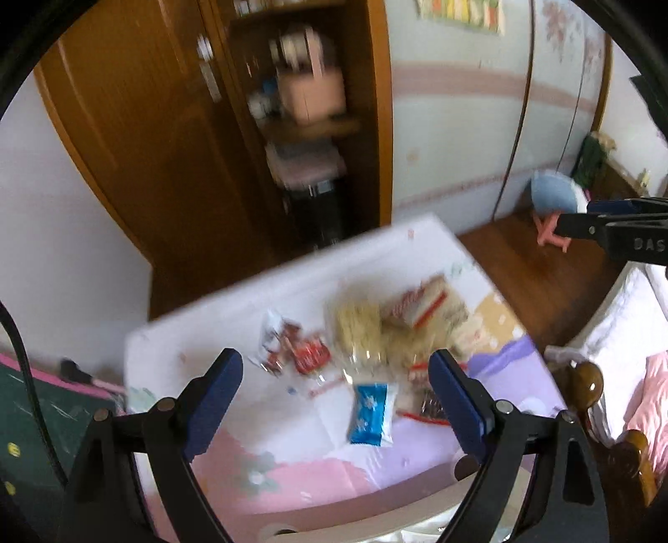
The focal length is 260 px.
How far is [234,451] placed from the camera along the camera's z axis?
10.85 inches

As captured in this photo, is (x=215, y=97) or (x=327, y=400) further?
(x=215, y=97)

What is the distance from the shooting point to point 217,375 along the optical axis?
8.7 cm

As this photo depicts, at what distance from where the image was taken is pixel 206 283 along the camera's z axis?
131.5 centimetres

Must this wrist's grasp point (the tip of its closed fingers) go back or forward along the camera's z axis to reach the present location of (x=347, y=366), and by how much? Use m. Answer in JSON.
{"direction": "forward", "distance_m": 0.197}

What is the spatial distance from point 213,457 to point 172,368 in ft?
0.540

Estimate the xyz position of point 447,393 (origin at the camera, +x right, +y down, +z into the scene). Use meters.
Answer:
(0.045, 0.043, 0.086)

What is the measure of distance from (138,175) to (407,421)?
4.788ft

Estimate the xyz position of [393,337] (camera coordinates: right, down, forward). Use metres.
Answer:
(0.077, 0.068, 0.312)

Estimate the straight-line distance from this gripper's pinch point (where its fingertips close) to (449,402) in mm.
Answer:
66

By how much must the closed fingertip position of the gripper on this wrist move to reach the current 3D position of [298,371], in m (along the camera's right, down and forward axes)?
(-0.045, 0.085, 0.202)

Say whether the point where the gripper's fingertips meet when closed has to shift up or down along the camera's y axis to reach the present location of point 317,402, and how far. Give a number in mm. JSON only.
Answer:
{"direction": "down", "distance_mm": 119}

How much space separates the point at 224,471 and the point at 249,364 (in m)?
0.168

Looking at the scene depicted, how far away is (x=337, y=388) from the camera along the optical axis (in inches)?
12.36

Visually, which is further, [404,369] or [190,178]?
[190,178]

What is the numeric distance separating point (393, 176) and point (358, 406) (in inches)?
29.74

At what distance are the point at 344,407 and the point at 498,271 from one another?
120.5 centimetres

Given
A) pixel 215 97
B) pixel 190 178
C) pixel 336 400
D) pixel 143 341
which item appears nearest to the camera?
pixel 336 400

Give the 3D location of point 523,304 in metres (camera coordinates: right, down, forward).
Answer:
(0.943, 0.105, 1.009)

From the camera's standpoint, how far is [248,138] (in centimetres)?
106.2

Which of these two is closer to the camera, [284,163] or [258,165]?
[284,163]

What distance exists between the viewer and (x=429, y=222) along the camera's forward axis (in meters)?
0.451

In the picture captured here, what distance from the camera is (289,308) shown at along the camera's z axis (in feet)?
1.275

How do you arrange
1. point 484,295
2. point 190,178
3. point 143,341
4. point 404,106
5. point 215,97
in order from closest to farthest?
point 484,295, point 143,341, point 404,106, point 215,97, point 190,178

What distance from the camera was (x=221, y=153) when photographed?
3.569ft

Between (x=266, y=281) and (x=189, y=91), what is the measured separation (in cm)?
105.0

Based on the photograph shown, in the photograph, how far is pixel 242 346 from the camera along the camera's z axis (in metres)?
0.363
